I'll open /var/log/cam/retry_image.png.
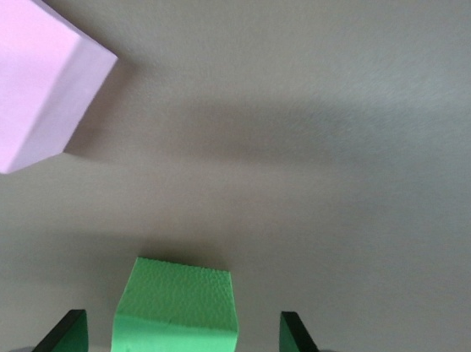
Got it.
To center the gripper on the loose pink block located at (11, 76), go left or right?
left

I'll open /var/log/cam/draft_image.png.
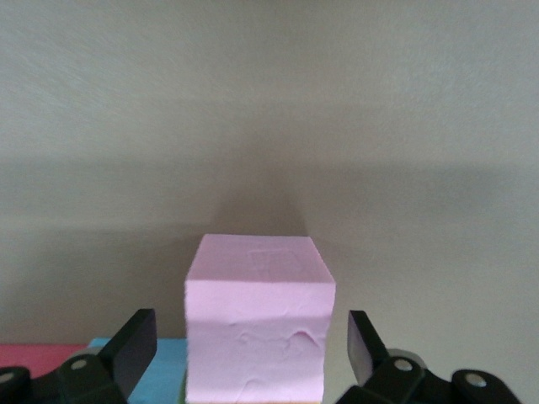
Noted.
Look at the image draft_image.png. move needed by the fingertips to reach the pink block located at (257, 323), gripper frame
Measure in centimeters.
right 0.5, then up 2.1, then back 3.9

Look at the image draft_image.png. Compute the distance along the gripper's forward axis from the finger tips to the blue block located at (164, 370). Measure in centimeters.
0.8

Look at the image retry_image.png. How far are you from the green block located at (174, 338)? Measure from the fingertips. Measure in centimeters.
1.1

